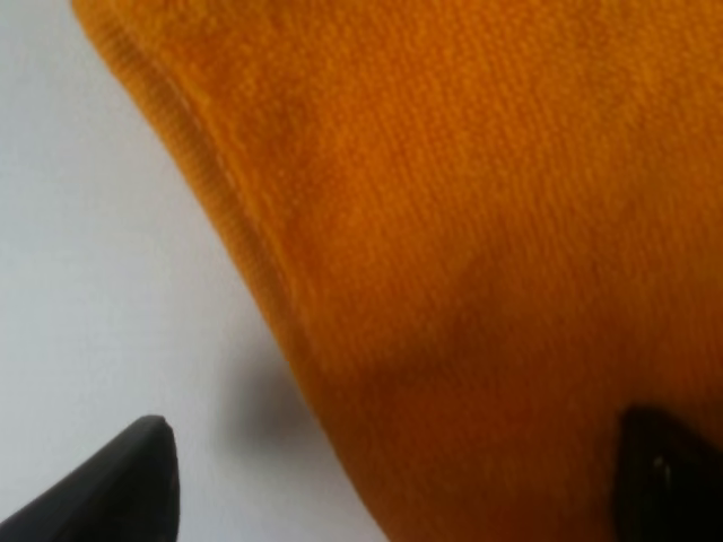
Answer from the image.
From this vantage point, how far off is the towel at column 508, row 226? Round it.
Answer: The estimated depth of the towel at column 508, row 226 from the camera is 11 cm.
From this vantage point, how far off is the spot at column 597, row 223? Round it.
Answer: The estimated depth of the spot at column 597, row 223 from the camera is 11 cm.
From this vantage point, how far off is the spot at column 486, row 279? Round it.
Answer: The estimated depth of the spot at column 486, row 279 from the camera is 11 cm.
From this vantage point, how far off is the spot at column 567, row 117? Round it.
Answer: The estimated depth of the spot at column 567, row 117 from the camera is 10 cm.
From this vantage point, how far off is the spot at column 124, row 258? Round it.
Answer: The estimated depth of the spot at column 124, row 258 from the camera is 13 cm.
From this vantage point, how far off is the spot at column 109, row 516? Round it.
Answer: The estimated depth of the spot at column 109, row 516 from the camera is 9 cm.
